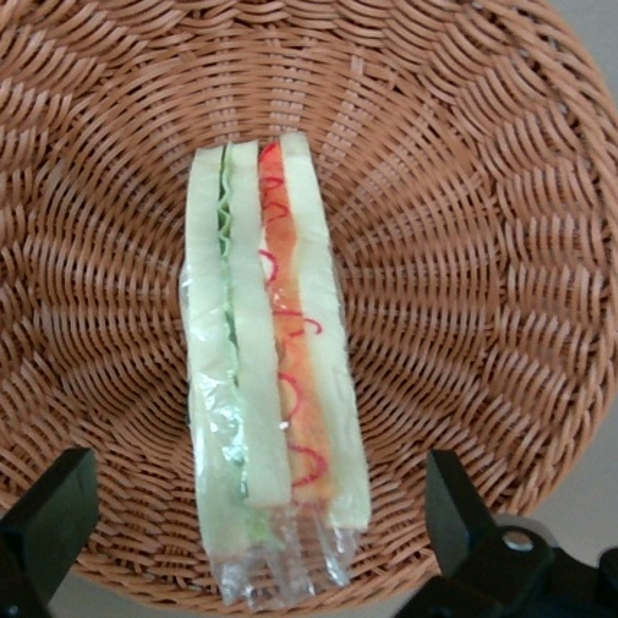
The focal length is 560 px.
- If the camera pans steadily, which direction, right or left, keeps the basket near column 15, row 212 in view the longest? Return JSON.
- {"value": "left"}
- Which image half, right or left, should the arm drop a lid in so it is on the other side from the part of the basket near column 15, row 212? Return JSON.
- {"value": "right"}
